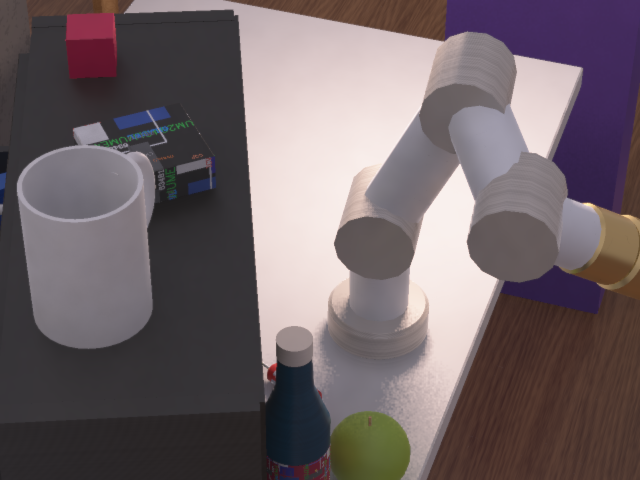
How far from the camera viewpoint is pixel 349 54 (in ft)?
6.99

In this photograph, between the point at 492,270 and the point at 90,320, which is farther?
the point at 492,270

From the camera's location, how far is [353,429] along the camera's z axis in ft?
5.09

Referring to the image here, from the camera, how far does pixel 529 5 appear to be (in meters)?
2.47

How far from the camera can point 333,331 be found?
1726mm

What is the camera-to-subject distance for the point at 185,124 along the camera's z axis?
1260mm

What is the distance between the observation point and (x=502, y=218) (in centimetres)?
143.4

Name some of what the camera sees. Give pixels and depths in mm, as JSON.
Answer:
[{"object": "mug", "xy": [88, 255], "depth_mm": 1073}, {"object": "block", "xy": [91, 45], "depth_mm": 1337}]

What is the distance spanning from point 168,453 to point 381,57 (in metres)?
1.10

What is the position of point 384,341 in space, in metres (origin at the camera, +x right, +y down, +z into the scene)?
(0.062, 0.098, 1.698)

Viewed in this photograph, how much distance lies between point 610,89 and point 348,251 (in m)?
0.98

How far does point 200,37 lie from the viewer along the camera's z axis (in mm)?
1401

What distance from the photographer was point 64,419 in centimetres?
107.3

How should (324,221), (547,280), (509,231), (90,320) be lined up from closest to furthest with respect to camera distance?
(90,320)
(509,231)
(324,221)
(547,280)

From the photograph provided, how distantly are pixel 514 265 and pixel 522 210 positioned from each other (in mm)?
57

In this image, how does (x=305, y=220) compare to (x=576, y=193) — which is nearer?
(x=305, y=220)

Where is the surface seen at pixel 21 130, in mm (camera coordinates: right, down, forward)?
(-227, -83, 1333)

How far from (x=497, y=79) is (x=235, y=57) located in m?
0.26
